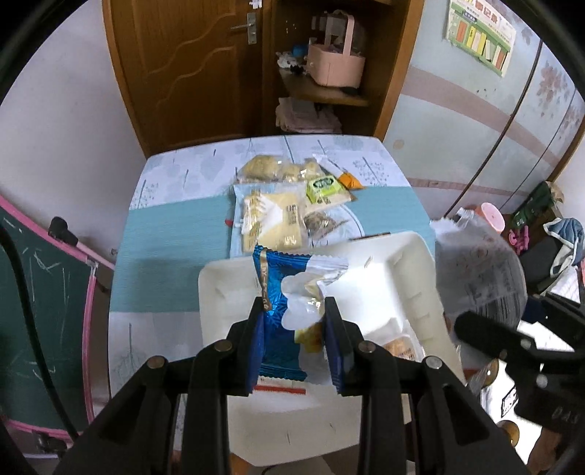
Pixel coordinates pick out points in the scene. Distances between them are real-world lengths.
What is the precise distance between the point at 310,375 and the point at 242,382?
2.01 inches

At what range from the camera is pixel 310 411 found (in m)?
0.248

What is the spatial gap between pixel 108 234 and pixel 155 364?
124.7 centimetres

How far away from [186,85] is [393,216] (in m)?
1.268

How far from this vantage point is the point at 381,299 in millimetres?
337

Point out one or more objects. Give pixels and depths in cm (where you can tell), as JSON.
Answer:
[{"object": "white tray", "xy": [395, 263], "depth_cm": 35.6}, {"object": "chalkboard", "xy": [44, 292]}, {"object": "grey bag", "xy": [479, 270], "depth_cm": 9.5}, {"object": "blue foil snack packet", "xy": [278, 285], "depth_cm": 10.6}, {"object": "pink basket", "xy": [335, 62], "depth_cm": 58.3}]

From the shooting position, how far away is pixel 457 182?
979mm

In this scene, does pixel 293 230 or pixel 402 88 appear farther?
pixel 402 88

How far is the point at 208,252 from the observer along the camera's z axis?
36.5cm

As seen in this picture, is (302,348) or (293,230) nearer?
(302,348)

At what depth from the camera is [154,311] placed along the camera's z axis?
0.305 metres

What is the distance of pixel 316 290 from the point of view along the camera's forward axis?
0.341ft

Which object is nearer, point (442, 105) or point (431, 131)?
point (442, 105)

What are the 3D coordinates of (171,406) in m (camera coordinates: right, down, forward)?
(-0.039, 0.052, 0.052)

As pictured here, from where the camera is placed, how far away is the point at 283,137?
0.543m

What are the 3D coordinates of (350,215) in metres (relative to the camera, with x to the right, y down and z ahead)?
(0.115, -0.062, 0.420)

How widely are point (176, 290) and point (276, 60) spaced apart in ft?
3.910

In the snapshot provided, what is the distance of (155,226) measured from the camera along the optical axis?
386 mm
